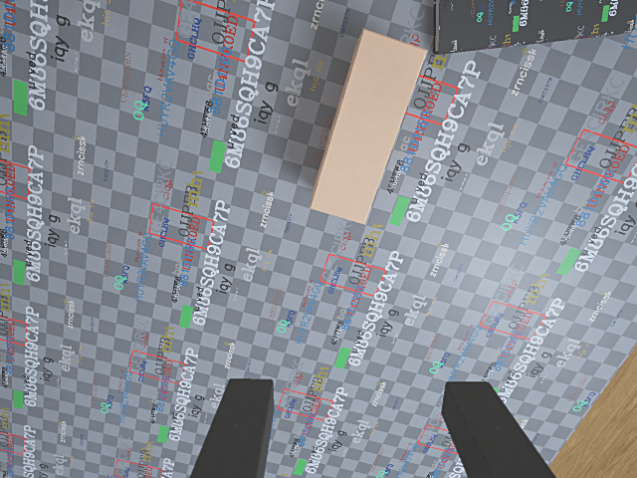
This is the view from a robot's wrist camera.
Camera-to-spot at (101, 222) range? No need to be exact.
Roughly 450 millimetres from the viewpoint.

If I drew a straight line from the spot at (162, 406) to the block at (365, 124), how long would it be? No need to be exact.
505 millimetres

In terms of depth, which comes first from the camera: the block at (365, 124) or the spot at (304, 89)?
The block at (365, 124) is closer.

